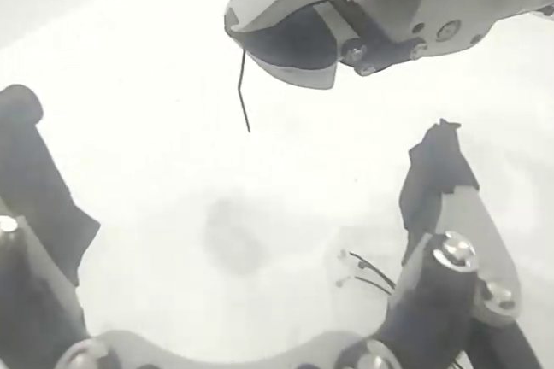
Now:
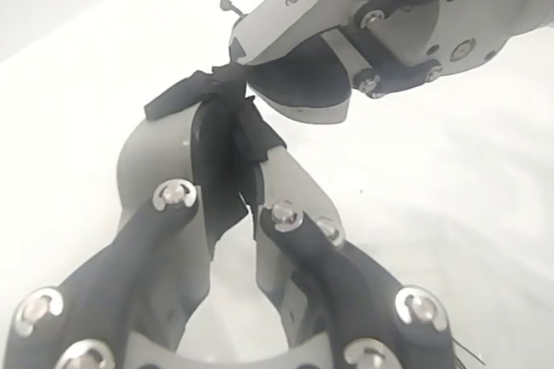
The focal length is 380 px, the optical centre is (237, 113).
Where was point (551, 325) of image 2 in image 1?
[535, 317]
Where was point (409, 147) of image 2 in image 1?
[407, 141]
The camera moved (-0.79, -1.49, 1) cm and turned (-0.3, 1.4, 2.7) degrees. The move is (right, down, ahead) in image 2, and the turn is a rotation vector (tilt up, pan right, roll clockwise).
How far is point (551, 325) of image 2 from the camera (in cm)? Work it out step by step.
Same point in image 1: (535, 317)
Lens distortion: small
Corrected for the turn = (535, 317) rotated by (0.3, -1.4, -2.7) degrees = (528, 297)
Disparity in y = 297 - 325 = -28 px
Pixels from centre = 297 - 113 = 184 px
Depth = (focal length * move down - pixels from centre * move ahead) / disparity = (380 * (-1.49) - 184 * 1) / (-28) = (-566.2 - 184) / (-28) = -750.2 / (-28) = 26.8 cm
